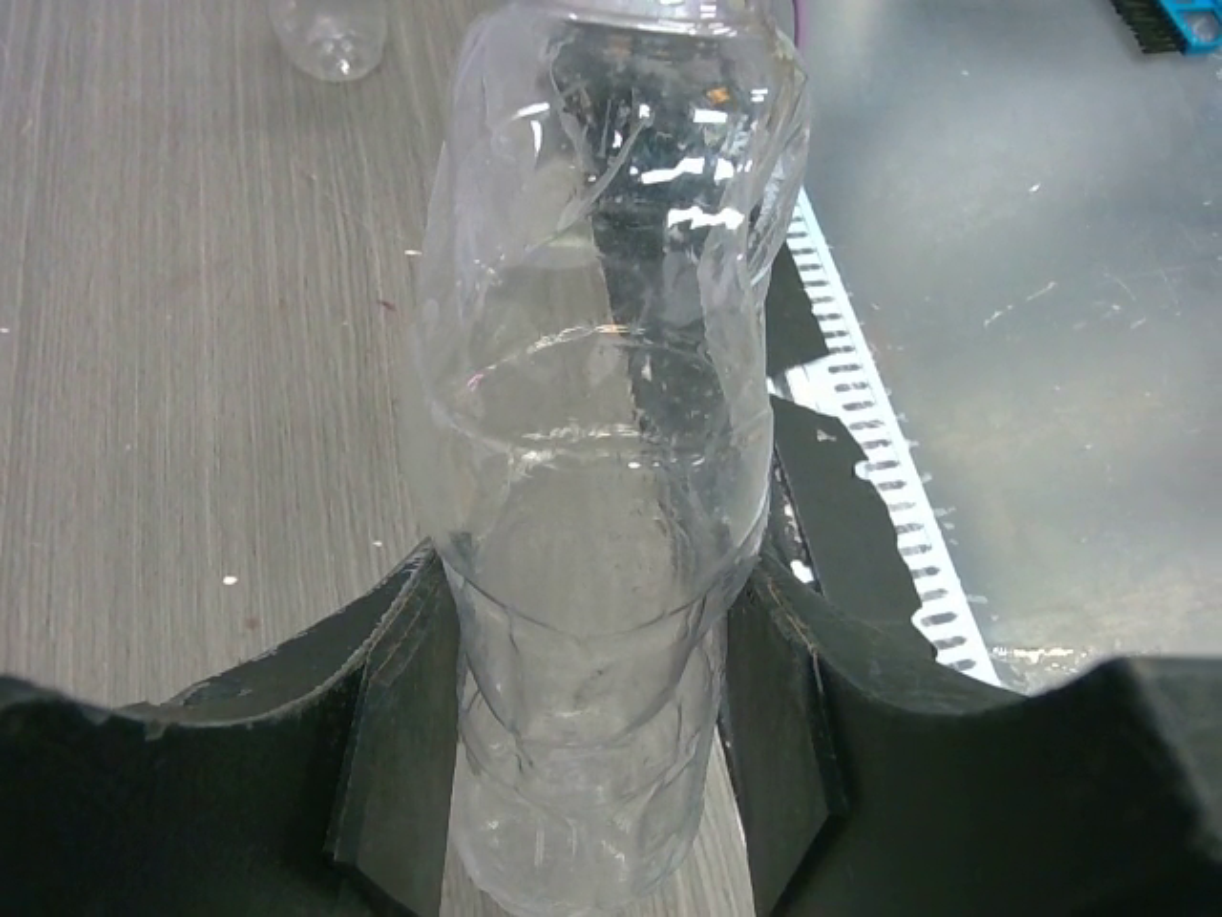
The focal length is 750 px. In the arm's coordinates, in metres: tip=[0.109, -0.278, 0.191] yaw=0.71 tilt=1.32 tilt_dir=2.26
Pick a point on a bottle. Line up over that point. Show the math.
Bottle: at (333, 39)
Where the gripper would land: (595, 554)
Error right in the image ≈ -0.148 m
Error up in the image ≈ 0.369 m
Image right, in the arm's axes = (cos(yaw), sin(yaw)) = (cos(0.71), sin(0.71)) = (0.758, 0.652)
Image up, in the arm's axes = (-sin(yaw), cos(yaw)) = (-0.652, 0.758)
Move = error right · image right + error up · image up = -0.148 · (0.758, 0.652) + 0.369 · (-0.652, 0.758) = (-0.353, 0.183) m
New position = tip + move = (0.109, -0.278) + (-0.353, 0.183) = (-0.244, -0.095) m
Length of the move = √((-0.353)² + 0.183²) = 0.398 m
Lined up to begin with (within 0.02 m)? 0.398 ≥ 0.02, so no
